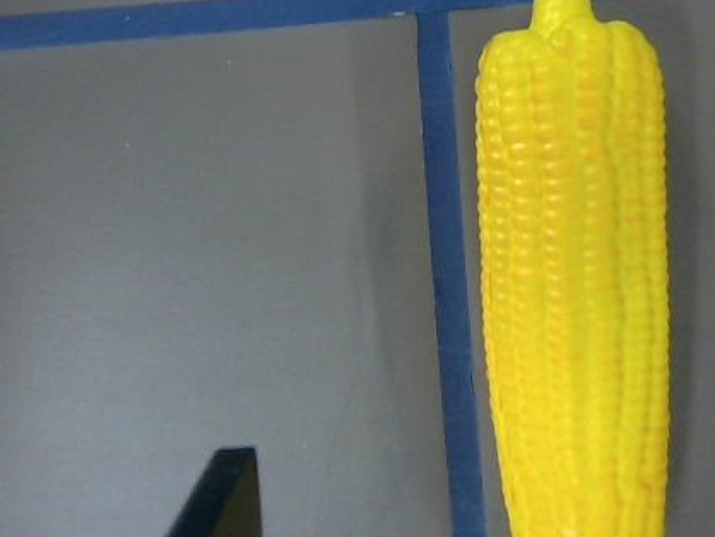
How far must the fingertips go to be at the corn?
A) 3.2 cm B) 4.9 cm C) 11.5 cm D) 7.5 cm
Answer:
B
